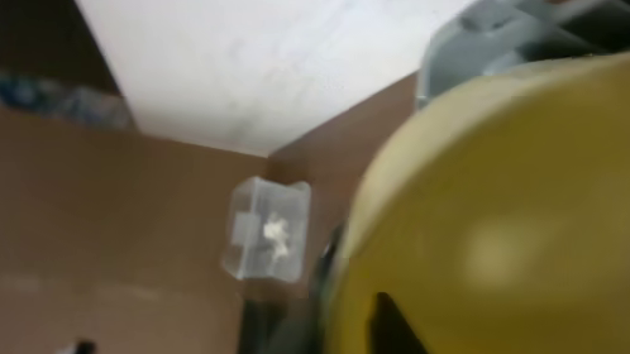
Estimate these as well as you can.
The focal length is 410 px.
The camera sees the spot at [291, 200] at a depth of 813 mm.
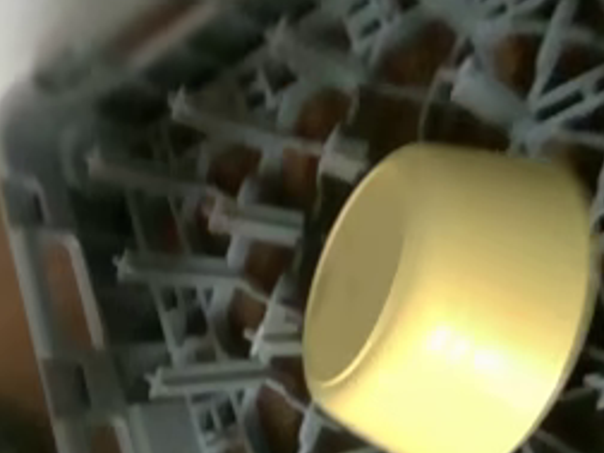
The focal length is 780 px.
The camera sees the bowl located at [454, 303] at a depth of 248 mm.
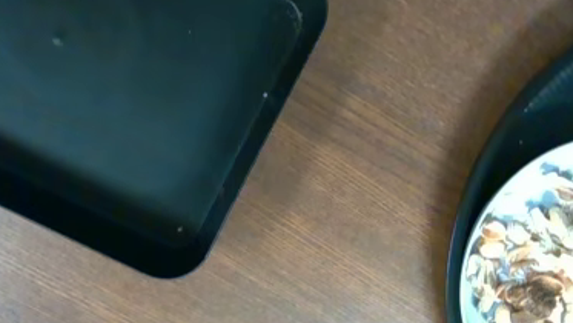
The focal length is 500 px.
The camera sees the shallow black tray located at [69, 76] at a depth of 304 mm.
